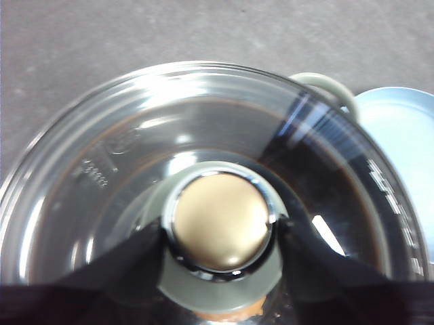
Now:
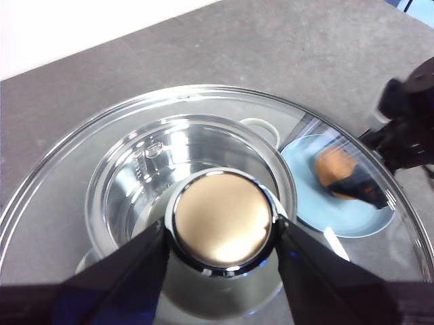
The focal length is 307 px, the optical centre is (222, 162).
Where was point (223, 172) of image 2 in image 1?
moved
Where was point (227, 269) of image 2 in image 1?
moved
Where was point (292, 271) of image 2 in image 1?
on the gripper
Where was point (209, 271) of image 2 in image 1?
moved
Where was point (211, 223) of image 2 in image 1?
moved
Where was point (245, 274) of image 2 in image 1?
moved
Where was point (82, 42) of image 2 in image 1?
out of view
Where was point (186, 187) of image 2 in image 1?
moved
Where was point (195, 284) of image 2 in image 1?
moved
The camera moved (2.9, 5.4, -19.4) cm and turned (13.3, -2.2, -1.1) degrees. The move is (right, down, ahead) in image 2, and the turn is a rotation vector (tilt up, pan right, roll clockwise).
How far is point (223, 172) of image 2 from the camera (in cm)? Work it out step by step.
Same point in image 1: it moved, so can't triangulate
Estimated depth ≈ 12.2 cm
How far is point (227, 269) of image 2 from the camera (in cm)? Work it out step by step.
Same point in image 1: it moved, so can't triangulate
Estimated depth ≈ 10.3 cm
